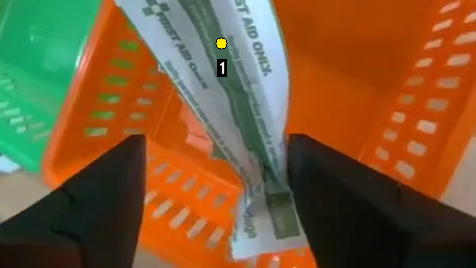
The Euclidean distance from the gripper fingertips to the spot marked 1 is 3 cm.
